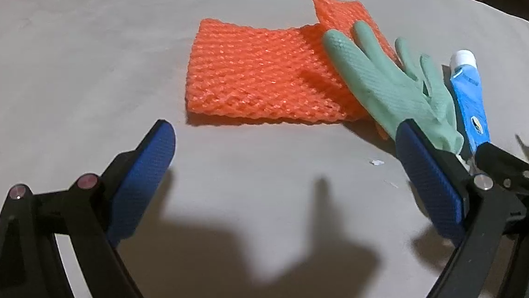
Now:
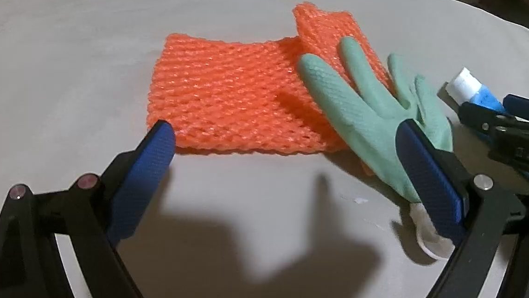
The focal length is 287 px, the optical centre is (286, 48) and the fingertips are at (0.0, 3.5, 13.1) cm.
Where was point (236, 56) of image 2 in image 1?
[263, 39]
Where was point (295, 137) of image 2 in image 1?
[319, 107]
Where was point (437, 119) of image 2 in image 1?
[442, 93]
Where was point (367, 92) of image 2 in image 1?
[381, 64]
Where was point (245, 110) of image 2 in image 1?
[275, 84]
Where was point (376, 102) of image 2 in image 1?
[389, 73]
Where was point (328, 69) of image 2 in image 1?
[349, 41]
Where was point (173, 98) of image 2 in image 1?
[211, 71]
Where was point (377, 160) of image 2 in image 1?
[392, 123]
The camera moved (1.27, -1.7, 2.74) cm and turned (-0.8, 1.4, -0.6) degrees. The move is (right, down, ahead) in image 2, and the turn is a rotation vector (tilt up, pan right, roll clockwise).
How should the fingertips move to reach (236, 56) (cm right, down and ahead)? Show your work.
Same point in image 1: (263, 39)
Lens distortion: small
Without the rotation = (263, 39) rotated by (0.8, -1.4, 0.6) degrees = (256, 35)
Parallax in y = 35 - 56 = -21 px
Pixels from centre = 35 - 48 = -13 px
Depth = (focal length · move down - pixels from centre · move ahead) / parallax = (287 · (-1.7) - (-13) · 2.74) / (-21) = (-487.9 - (-35.62)) / (-21) = -452.28 / (-21) = 21.5 cm
Right of the camera = (x - centre x) · depth / focal length = (236 - 286) · 21.5 / 287 = -3.7 cm
Down from the camera = (y - centre y) · depth / focal length = (56 - 48) · 21.5 / 287 = 0.6 cm
Offset = (right, down, depth) - fingertips = (-3.7, 0.6, 21.5) - (0.0, 3.5, 13.1) = (-3.7, -2.9, 8.4) cm
Between the fingers? no
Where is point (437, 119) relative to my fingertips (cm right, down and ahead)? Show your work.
Same point in image 1: (442, 93)
Lens distortion: too large to triangulate
Depth ≈ 17.9 cm
Right of the camera ≈ 10.8 cm
Down from the camera ≈ 5.1 cm
Offset = (right, down, depth) - fingertips = (10.8, 5.1, 17.9) - (0.0, 3.5, 13.1) = (10.8, 1.6, 4.8) cm
Between the fingers? no
